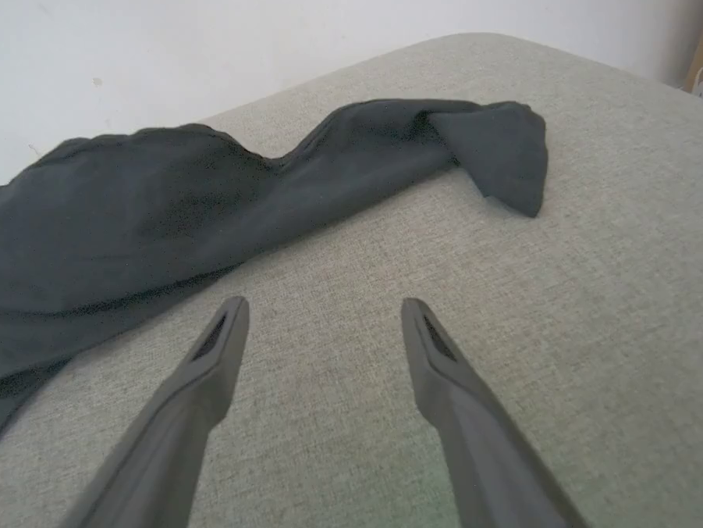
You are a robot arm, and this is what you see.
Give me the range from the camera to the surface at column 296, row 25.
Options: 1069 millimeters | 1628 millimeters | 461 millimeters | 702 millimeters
461 millimeters
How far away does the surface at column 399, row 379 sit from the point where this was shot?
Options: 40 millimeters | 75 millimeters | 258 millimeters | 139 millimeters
139 millimeters
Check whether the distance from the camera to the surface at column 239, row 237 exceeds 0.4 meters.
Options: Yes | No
No
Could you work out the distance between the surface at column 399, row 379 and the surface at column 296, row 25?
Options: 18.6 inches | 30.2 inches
18.6 inches
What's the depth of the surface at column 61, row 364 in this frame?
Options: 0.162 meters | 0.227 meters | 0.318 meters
0.162 meters
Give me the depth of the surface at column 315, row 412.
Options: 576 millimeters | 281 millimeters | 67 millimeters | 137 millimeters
137 millimeters
